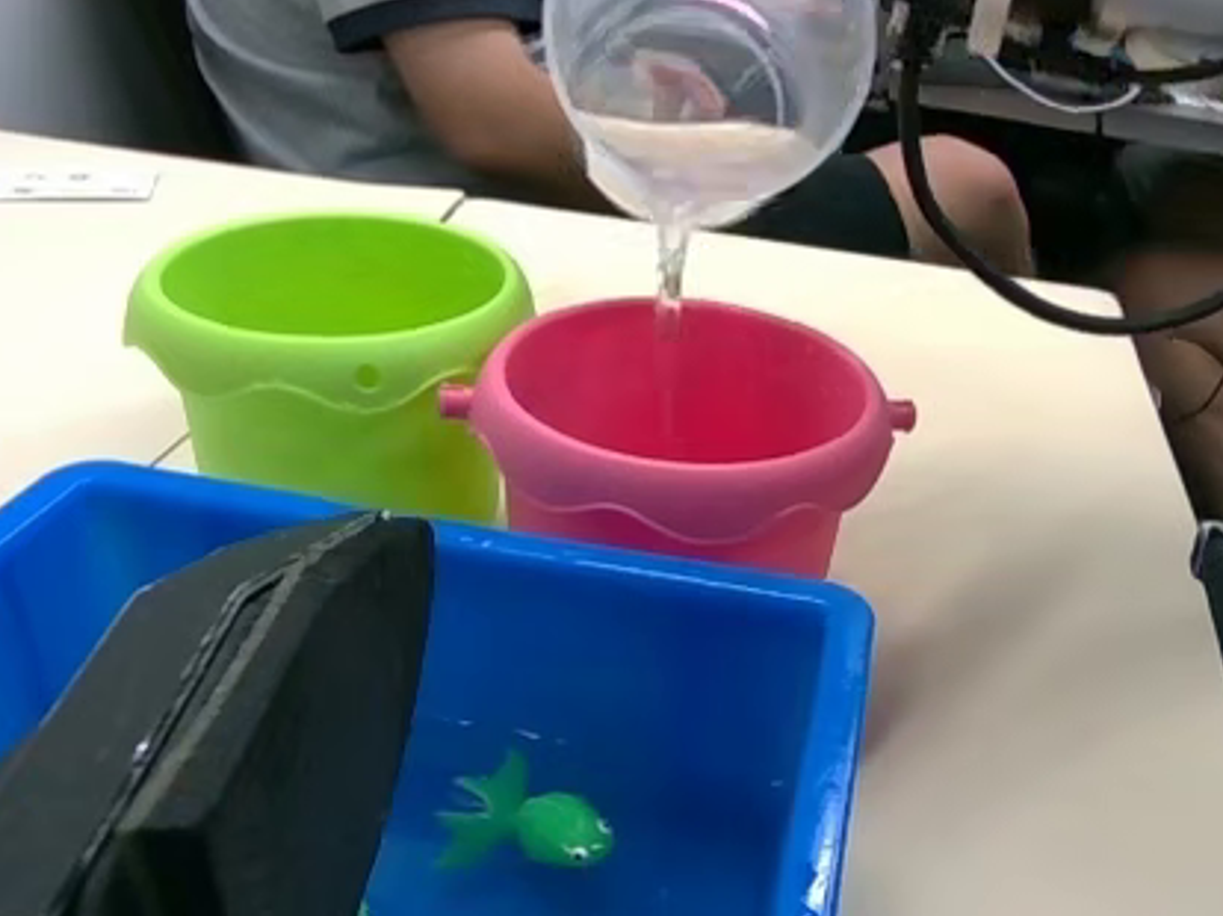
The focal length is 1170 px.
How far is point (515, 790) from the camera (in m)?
0.282
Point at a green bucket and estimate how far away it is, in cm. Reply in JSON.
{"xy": [279, 364], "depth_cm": 31.4}
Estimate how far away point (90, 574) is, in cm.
27.2
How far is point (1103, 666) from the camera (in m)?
0.377
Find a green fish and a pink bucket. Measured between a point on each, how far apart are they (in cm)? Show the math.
Green fish: pixel (562, 831), depth ≈ 26.8 cm
Pink bucket: pixel (731, 468), depth ≈ 28.3 cm
Gap across the image ≈ 9.2 cm
Depth gap = 28.3 - 26.8 = 1.5 cm
Distance = sqrt(gap across the image^2 + depth gap^2) = sqrt(9.2^2 + 1.5^2) = 9.3 cm
